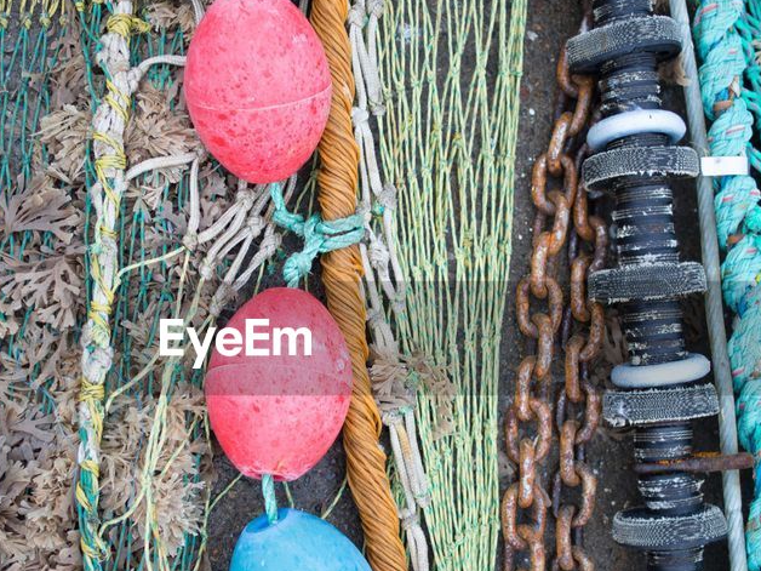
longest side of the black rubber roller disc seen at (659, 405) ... 4.7 in
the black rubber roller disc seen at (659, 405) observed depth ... 48.1 in
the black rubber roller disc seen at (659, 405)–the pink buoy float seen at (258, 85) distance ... 21.2 in
